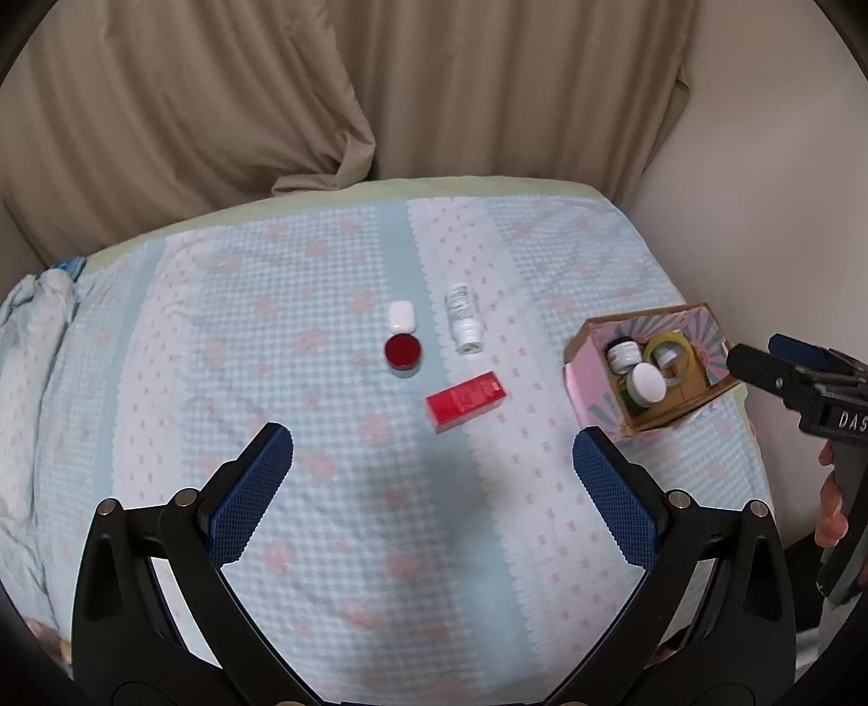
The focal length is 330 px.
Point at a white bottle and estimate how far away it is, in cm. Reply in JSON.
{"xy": [465, 327], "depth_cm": 49.2}
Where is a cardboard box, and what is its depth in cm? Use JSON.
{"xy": [589, 378], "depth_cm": 43.4}
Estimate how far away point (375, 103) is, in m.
0.636
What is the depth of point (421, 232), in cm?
64.7
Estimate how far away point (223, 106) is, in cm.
49.6
